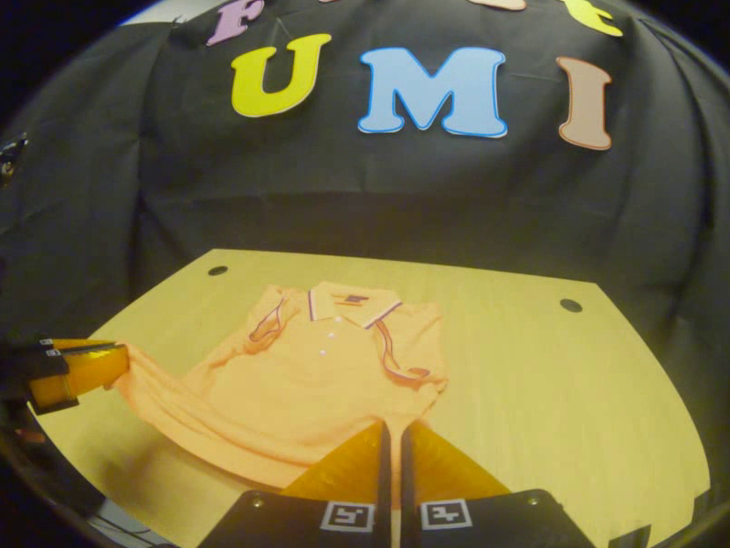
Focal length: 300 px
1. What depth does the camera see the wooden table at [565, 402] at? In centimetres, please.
roughly 28.0 cm
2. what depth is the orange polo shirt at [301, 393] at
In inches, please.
roughly 12.9 in
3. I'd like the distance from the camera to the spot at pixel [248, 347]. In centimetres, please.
roughly 39.1 cm
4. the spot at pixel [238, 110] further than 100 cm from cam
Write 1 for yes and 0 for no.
0
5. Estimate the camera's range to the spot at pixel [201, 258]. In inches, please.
roughly 29.9 in
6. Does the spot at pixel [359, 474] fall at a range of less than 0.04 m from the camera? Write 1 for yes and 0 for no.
0
